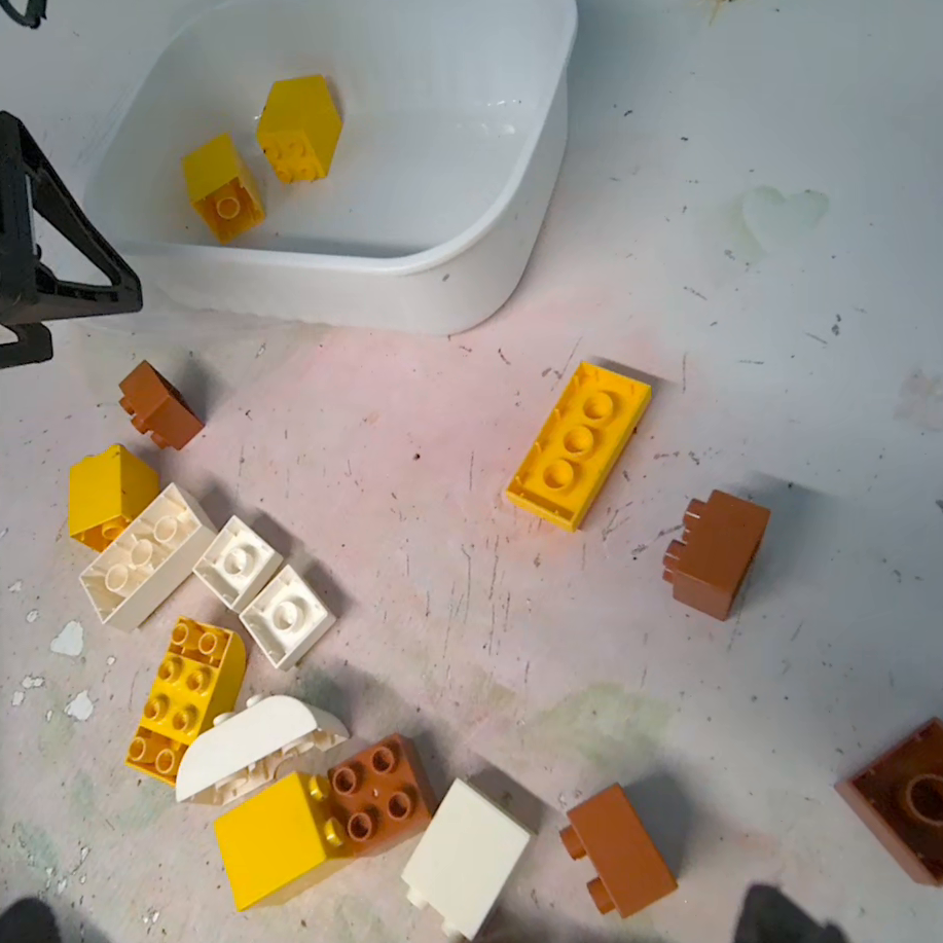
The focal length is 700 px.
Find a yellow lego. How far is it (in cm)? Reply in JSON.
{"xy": [588, 428], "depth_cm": 28.7}
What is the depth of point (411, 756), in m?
0.269
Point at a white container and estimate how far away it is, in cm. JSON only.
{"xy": [438, 29], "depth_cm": 35.6}
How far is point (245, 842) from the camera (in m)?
0.257
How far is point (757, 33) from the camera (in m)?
0.342
